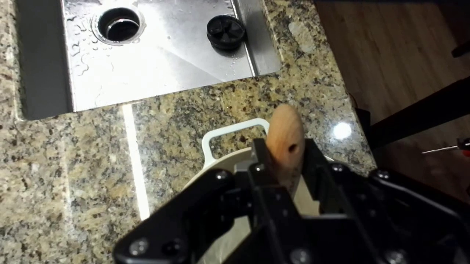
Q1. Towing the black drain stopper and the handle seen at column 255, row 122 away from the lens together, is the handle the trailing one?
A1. yes

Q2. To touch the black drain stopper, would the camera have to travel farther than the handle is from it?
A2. yes

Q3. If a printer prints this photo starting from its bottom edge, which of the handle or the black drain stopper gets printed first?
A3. the handle

